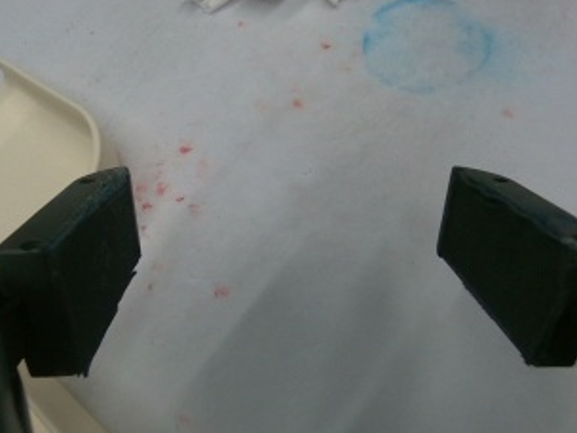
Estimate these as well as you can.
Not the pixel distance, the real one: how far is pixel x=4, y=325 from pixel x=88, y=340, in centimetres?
1.6 centimetres

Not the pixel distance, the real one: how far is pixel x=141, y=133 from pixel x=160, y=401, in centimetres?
10.0 centimetres

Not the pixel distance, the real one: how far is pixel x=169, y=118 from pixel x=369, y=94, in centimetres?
7.8 centimetres

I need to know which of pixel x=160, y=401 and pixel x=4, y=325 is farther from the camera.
Pixel x=160, y=401

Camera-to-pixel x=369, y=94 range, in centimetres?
15.1 centimetres

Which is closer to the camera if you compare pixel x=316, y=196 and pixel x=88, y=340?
Pixel x=88, y=340

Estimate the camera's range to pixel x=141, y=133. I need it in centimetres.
16.3 centimetres

